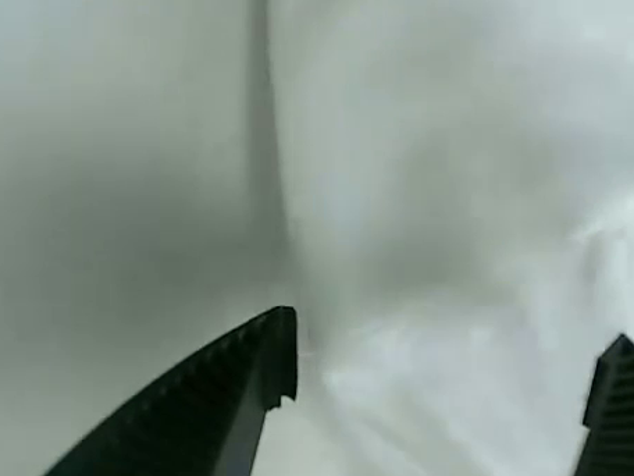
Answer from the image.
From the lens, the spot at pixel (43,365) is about 15 centimetres away.
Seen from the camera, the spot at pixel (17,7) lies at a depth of 14 centimetres.
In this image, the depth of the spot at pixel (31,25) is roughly 14 centimetres.
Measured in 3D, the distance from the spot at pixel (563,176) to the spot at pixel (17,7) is 14 centimetres.
